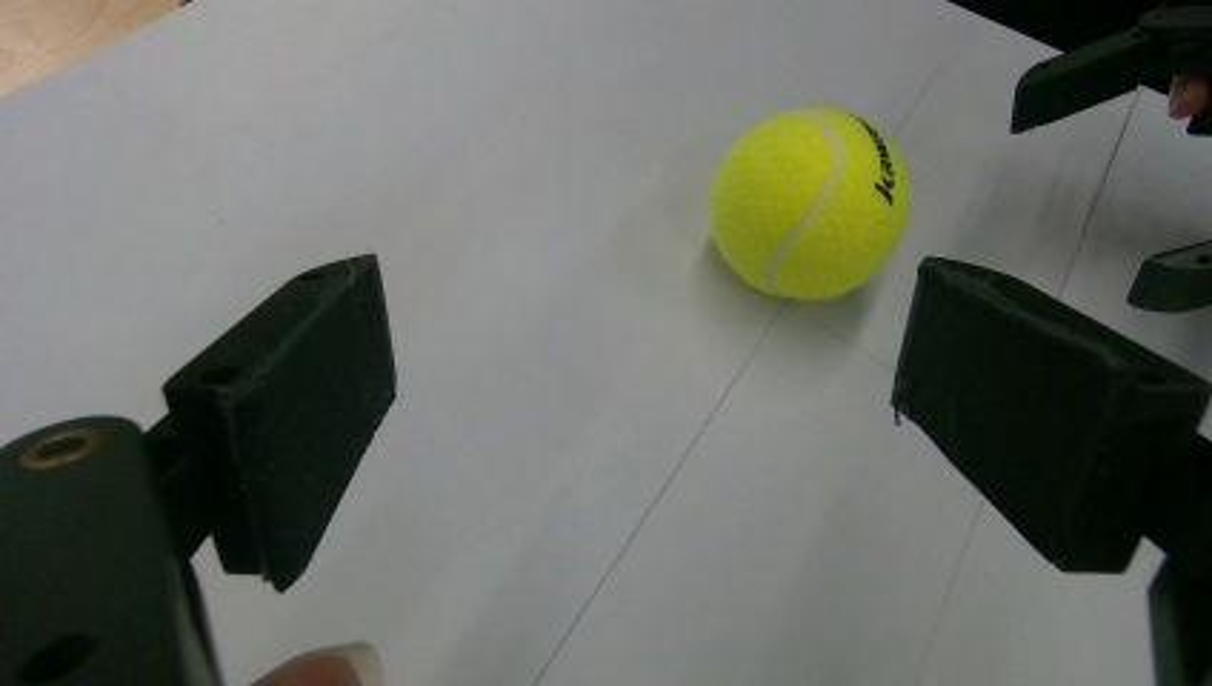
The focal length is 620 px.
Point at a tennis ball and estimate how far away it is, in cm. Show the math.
Location: (810, 192)
Opposite edges: (713, 202), (907, 202)
Size in the image = 907 - 713 = 194 px
Real size: about 6.2 cm
Distance from the camera = focal length * real size / size in the image = 620 * 6.2 / 194 = 19.8 cm
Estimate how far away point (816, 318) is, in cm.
24.1
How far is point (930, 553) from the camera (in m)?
0.20
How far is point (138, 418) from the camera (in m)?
0.19
